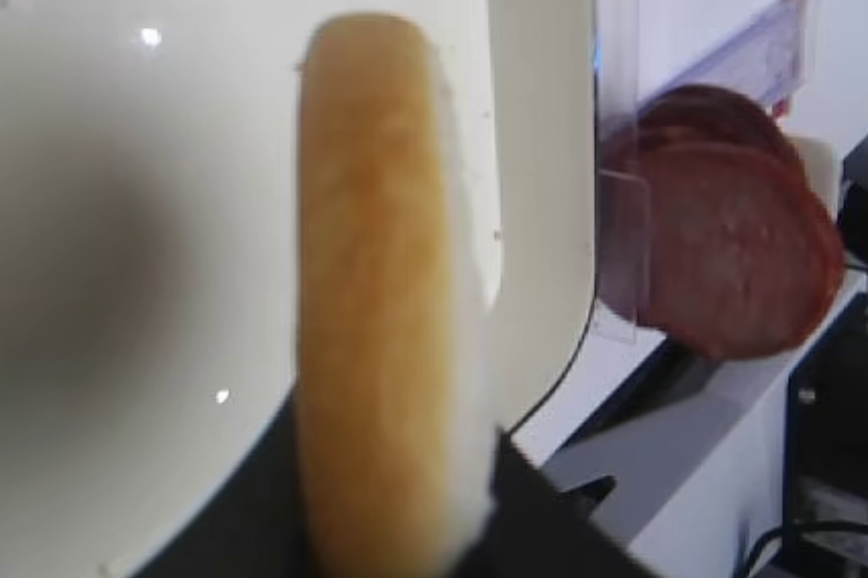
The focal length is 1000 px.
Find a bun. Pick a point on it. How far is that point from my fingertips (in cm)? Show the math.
Where the fingertips would meet: pixel (384, 440), depth ≈ 12.1 cm
Bun: pixel (395, 431), depth ≈ 7.6 cm
Ahead = object depth - fingertip depth = 7.6 - 12.1 = -4.5 cm
Right of the fingertips ≈ 0.0 cm
Down from the fingertips ≈ -1.1 cm
Straight-line distance = √(ahead² + right² + down²) = √((-4.5)² + 0.0² + (-1.1)²) = 4.6 cm
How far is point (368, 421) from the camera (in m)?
0.076
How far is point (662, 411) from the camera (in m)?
0.421
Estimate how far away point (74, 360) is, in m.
0.175
